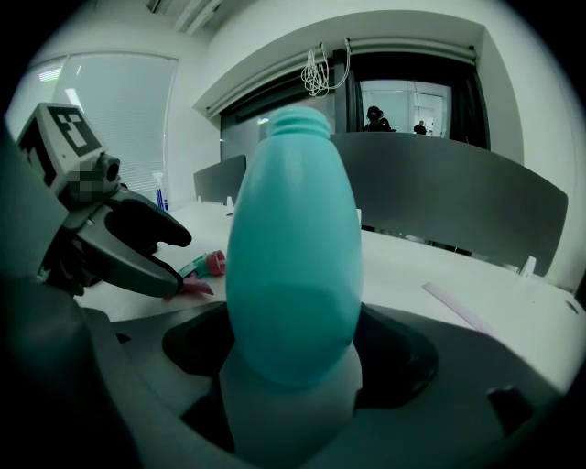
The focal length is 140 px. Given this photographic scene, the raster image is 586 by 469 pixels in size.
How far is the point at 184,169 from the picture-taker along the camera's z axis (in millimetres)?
1093

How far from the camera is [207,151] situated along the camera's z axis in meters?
1.214

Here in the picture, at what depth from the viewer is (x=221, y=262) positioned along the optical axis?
0.173m

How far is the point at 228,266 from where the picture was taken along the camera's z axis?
0.060 metres

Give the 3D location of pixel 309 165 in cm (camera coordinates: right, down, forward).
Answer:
(0.7, -2.9, 5.3)

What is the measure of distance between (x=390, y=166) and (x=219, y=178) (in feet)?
2.689

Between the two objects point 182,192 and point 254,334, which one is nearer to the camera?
point 254,334

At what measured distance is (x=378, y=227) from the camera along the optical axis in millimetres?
323

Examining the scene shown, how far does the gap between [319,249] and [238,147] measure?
1703mm

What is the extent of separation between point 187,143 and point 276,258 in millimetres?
1702

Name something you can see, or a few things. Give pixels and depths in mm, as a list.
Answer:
- uncapped teal spray bottle [293,247]: 50 mm

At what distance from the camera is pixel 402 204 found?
0.271m

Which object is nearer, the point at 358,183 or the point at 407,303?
the point at 407,303

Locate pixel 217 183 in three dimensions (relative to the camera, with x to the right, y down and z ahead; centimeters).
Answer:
(-46.0, -32.0, 74.9)

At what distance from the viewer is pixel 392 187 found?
0.273 metres

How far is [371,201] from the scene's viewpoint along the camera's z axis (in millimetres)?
315

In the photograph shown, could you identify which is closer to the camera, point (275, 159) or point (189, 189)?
point (275, 159)

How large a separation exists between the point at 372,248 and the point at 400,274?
8.8 centimetres
